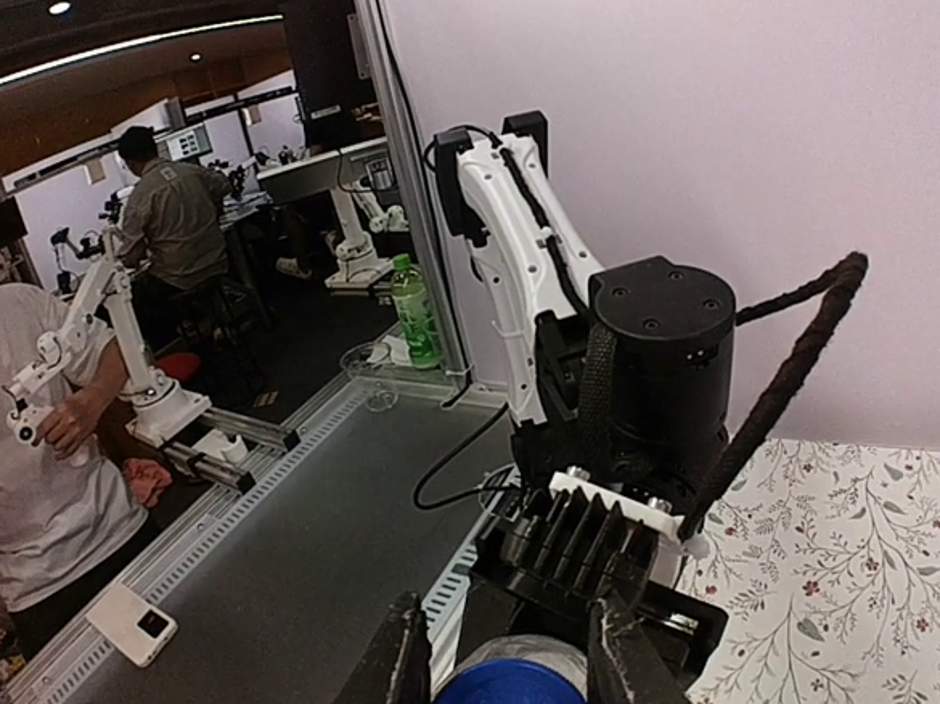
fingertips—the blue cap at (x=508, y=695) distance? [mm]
16 millimetres

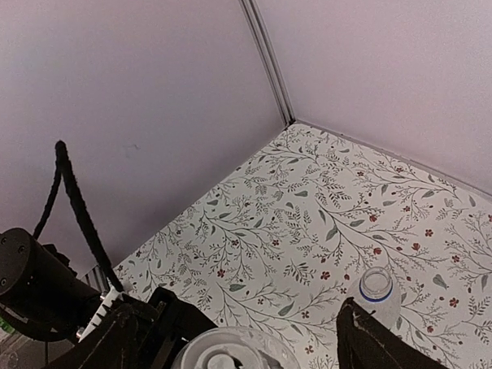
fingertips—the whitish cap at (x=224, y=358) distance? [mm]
16 millimetres

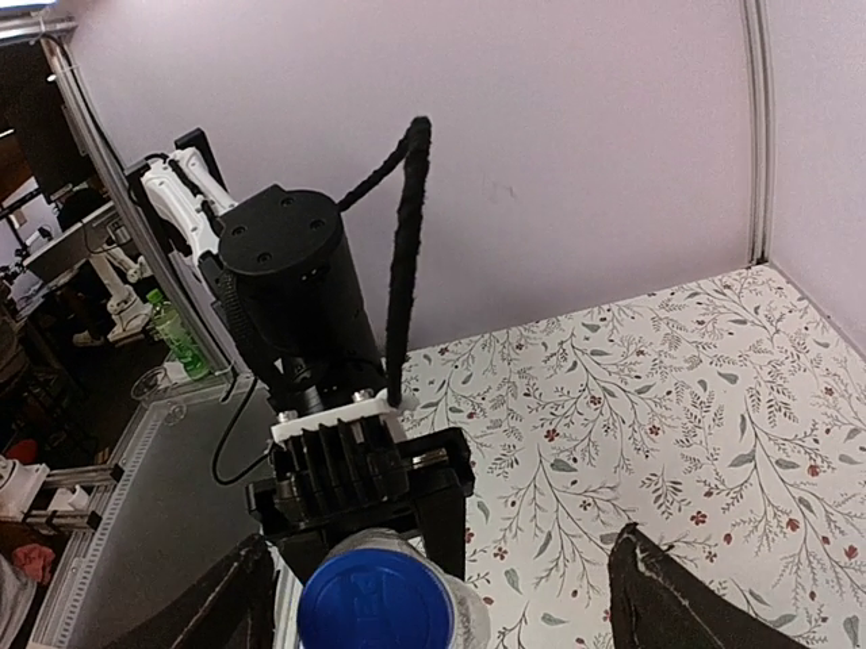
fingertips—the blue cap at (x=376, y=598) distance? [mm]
20 millimetres

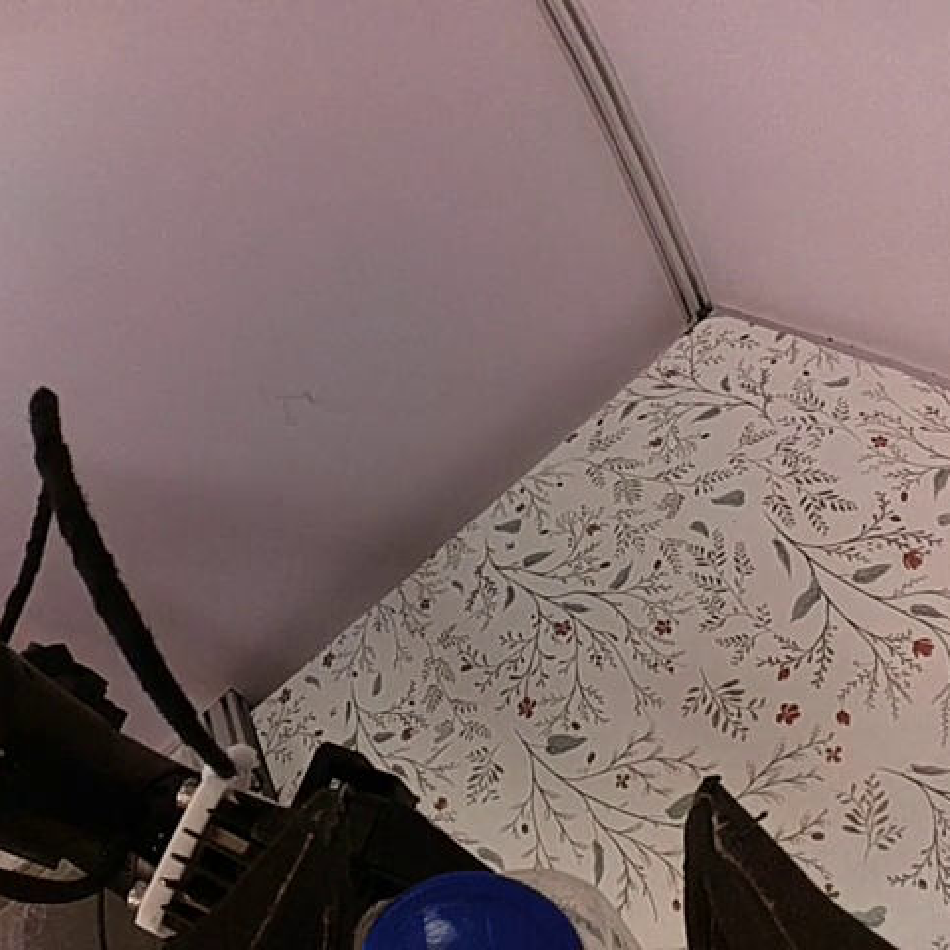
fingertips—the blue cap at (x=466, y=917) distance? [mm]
23 millimetres

